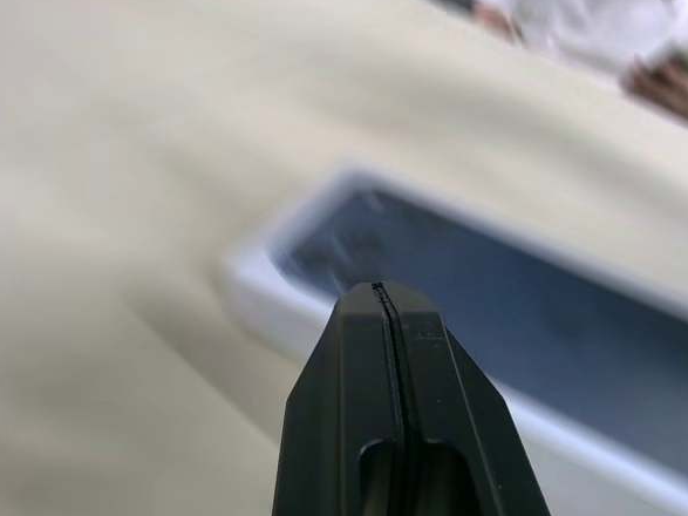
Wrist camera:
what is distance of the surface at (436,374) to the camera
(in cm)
6.5cm
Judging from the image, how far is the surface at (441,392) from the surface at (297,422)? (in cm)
2.0cm
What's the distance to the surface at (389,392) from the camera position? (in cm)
6.3cm
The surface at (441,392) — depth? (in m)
0.063m
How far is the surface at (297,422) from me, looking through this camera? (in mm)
62mm
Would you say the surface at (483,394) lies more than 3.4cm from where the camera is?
yes
